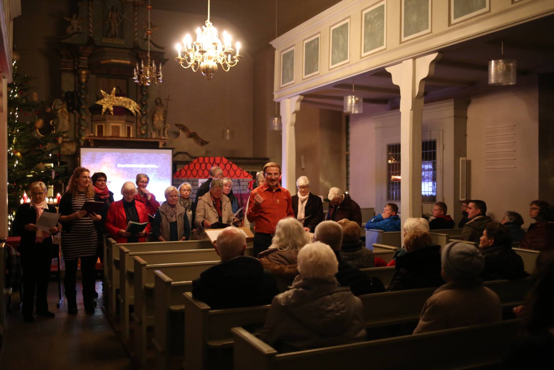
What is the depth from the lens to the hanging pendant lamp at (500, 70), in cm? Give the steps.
Edge pixels: (488, 72), (516, 72)
Actual size across the line of sight ≈ 29.4 cm
Size in pixels = 516 - 488 = 28 px
Focal length ≈ 500 px
Depth = focal length · actual size / size in pixels = 500 · 29.4 / 28 = 525.0 cm
